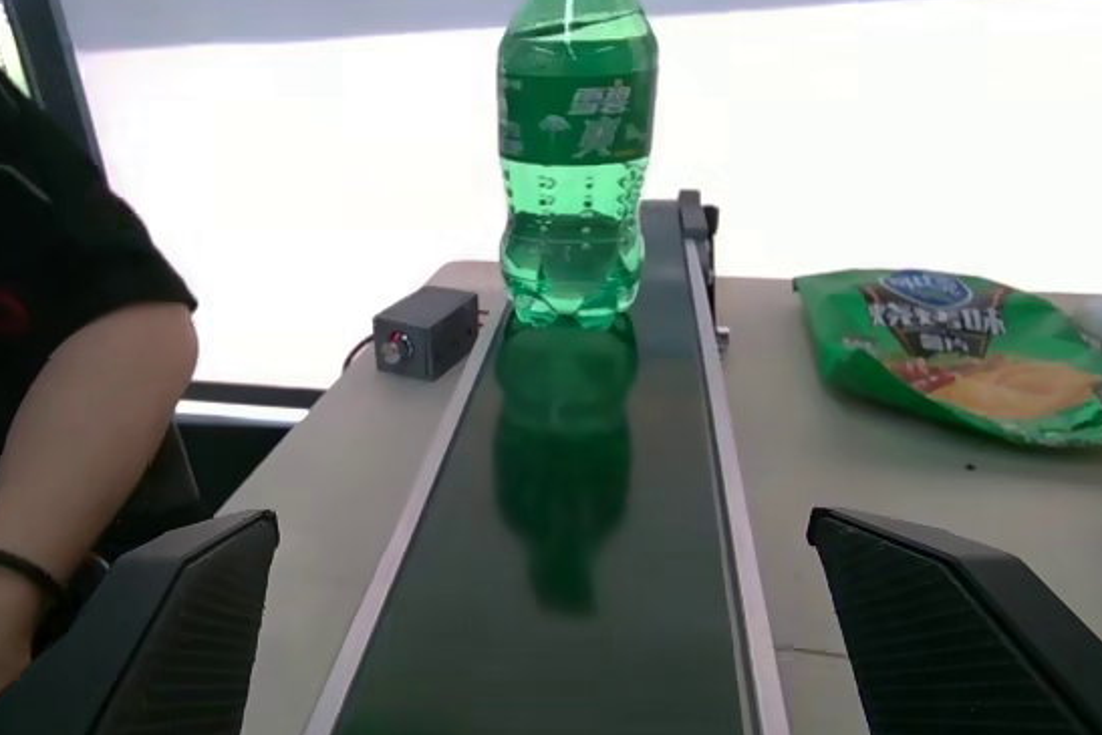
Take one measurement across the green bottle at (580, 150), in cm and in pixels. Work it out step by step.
Physical span ≈ 6.1 cm
Opposite edges: (500, 150), (649, 150)
Apparent span = 649 − 500 = 149 px
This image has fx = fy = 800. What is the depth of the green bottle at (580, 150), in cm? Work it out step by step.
Depth = focal length × physical span ÷ apparent span = 800 × 6.1 ÷ 149 = 32.8 cm
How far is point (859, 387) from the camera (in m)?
0.42
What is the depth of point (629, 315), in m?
0.38
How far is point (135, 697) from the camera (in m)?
0.06
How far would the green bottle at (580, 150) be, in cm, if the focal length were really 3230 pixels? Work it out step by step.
Depth = focal length × physical span ÷ apparent span = 3230 × 6.1 ÷ 149 = 132.2 cm
